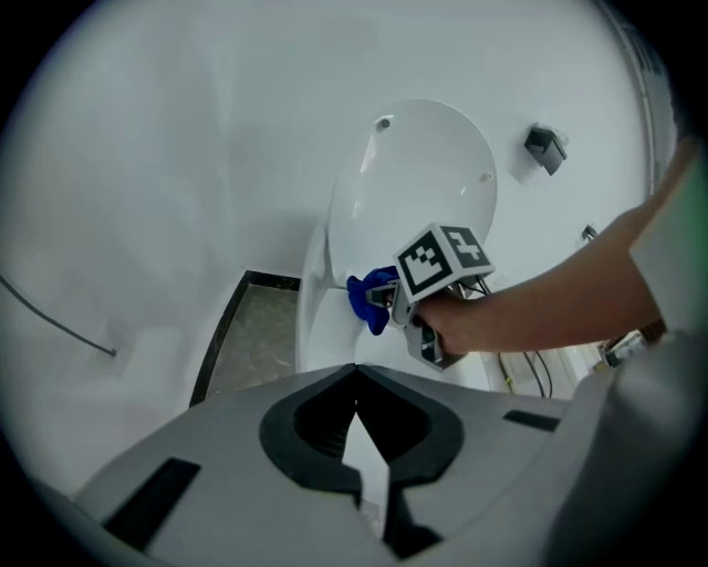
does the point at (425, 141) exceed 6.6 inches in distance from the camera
Yep.
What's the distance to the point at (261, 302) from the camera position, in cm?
Roughly 71.5 centimetres.
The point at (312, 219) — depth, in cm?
Roughly 59.4 centimetres.
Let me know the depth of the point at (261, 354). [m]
Roughly 0.559 metres.
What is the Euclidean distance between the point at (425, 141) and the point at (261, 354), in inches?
Roughly 31.0 inches.
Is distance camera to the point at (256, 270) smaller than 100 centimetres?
Yep.
